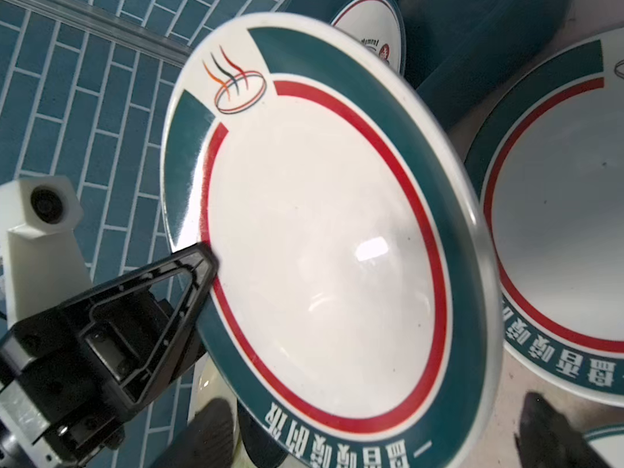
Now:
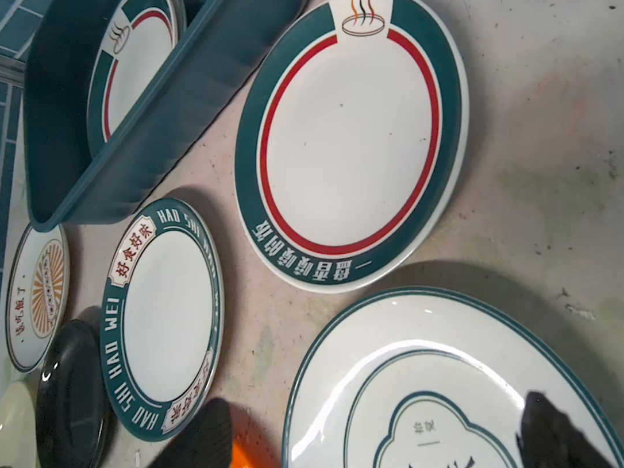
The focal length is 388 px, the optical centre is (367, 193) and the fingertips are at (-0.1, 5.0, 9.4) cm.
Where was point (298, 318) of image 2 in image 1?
[521, 398]
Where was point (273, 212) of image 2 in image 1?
[500, 272]
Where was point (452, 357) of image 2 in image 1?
out of view
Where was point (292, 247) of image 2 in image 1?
[523, 319]
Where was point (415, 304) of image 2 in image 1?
out of view
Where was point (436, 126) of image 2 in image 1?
out of view
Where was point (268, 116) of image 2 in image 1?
[495, 164]
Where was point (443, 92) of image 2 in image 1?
out of view
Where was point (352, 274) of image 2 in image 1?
[618, 384]
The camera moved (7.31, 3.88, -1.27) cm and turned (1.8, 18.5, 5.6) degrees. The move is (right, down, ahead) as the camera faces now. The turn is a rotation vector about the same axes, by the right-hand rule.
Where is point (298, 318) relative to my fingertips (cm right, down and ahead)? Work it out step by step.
Match in image 1: (521, 398)
Lens distortion: small
Without the rotation = (521, 398) rotated by (-1.8, -18.5, -5.6) degrees = (408, 388)
Disparity in x = 408 - 298 = 110 px
Pixels from centre = 408 - 367 = 41 px
Depth = (focal length * move right - pixels from centre * move ahead) / disparity = (388 * 7.31 - 41 * (-1.27)) / 110 = (2836.28 - (-52.07)) / 110 = 2888.35 / 110 = 26.3 cm
Right of the camera: about -4.7 cm
Down from the camera: about 8.0 cm
Offset = (right, down, depth) - fingertips = (-4.7, 8.0, 26.3) - (-0.1, 5.0, 9.4) = (-4.6, 3.0, 16.9) cm
Between the fingers? no
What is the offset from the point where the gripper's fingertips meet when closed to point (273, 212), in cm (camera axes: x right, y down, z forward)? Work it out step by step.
Match in image 1: (500, 272)
Lens distortion: small
Without the rotation = (500, 272) rotated by (-1.8, -18.5, -5.6) degrees = (378, 273)
Disparity in x = 378 - 273 = 105 px
Pixels from centre = 378 - 367 = 11 px
Depth = (focal length * move right - pixels from centre * move ahead) / disparity = (388 * 7.31 - 11 * (-1.27)) / 105 = (2836.28 - (-13.97)) / 105 = 2850.25 / 105 = 27.1 cm
Right of the camera = (x - centre x) * depth / focal length = (273 - 367) * 27.1 / 388 = -6.6 cm
Down from the camera = (y - centre y) * depth / focal length = (212 - 193) * 27.1 / 388 = 1.3 cm
Offset = (right, down, depth) - fingertips = (-6.6, 1.3, 27.1) - (-0.1, 5.0, 9.4) = (-6.5, -3.7, 17.7) cm
Between the fingers? no
